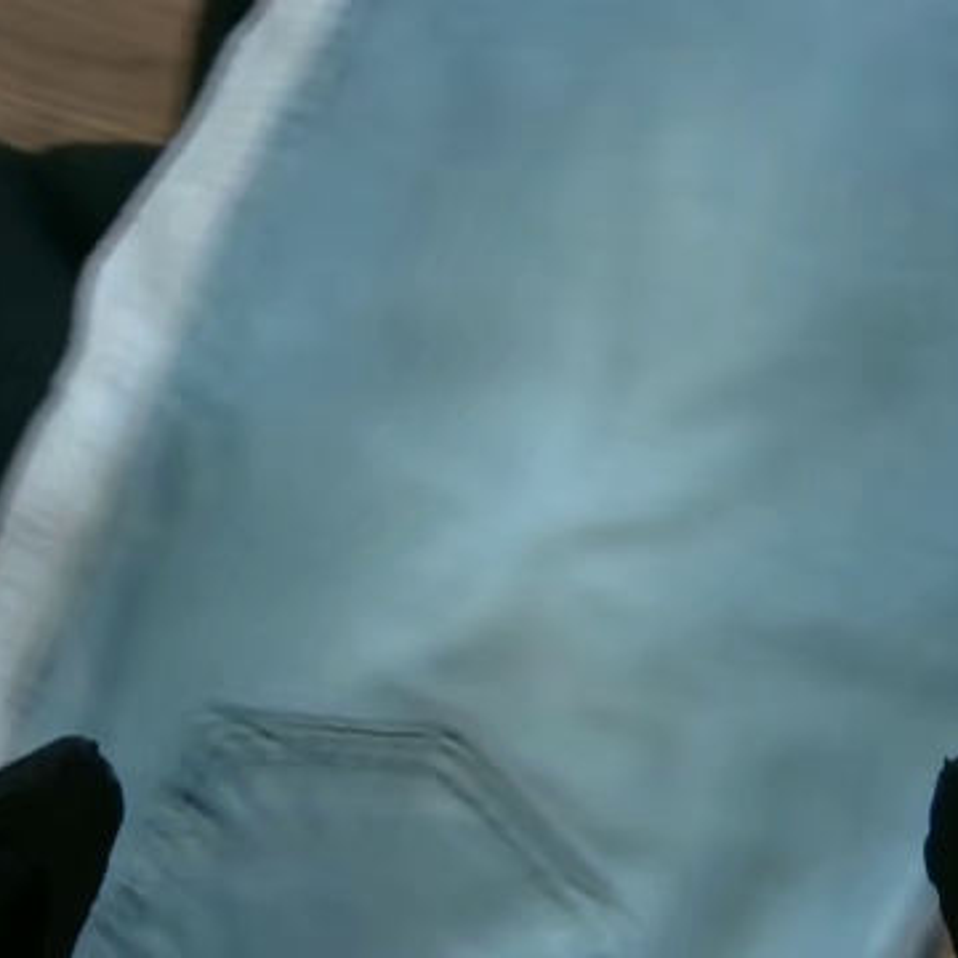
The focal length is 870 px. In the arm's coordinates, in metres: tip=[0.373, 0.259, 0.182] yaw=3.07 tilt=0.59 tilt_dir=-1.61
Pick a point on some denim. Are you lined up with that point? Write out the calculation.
Denim: at (554, 602)
Spot straight below the gripper: (527, 674)
Error right in the picture ~ 0.007 m
Error up in the picture ~ 0.019 m
Picture right, in the arm's axes = (cos(yaw), sin(yaw)) = (cos(3.07), sin(3.07)) = (-0.997, 0.072)
Picture up, in the arm's axes = (-sin(yaw), cos(yaw)) = (-0.072, -0.997)
Move = error right * picture right + error up * picture up = 0.007 * (-0.997, 0.072) + 0.019 * (-0.072, -0.997) = (-0.008, -0.018) m
Goal = tip + move = (0.373, 0.259) + (-0.008, -0.018) = (0.365, 0.241) m
Distance to move = sqrt((-0.008)**2 + (-0.018)**2) = 0.01970 m
Lined up (within 0.02 m)? 0.01970 < 0.02, so yes
